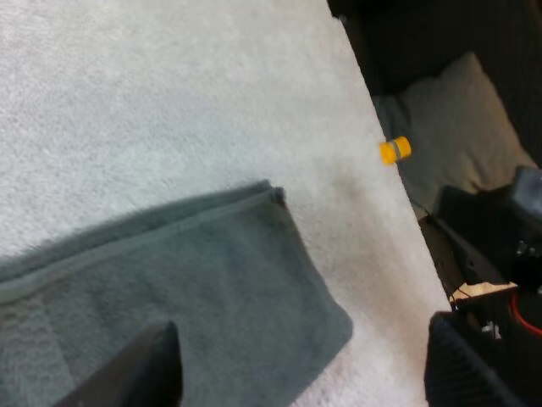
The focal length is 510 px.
**Can you estimate how far the surface at (195, 15) is from the surface at (511, 29)?
Options: 44 in | 21 in | 64 in | 31 in**
31 in

**Find the real distance, not the image one, between the surface at (121, 211) and the surface at (147, 146). No need to be exact.**
2 in

**Camera-to-surface at (511, 29) range?
Options: 19 in | 38 in**
38 in

**What distance is the surface at (147, 146) from the camera at?
Options: 19 in | 12 in**
12 in

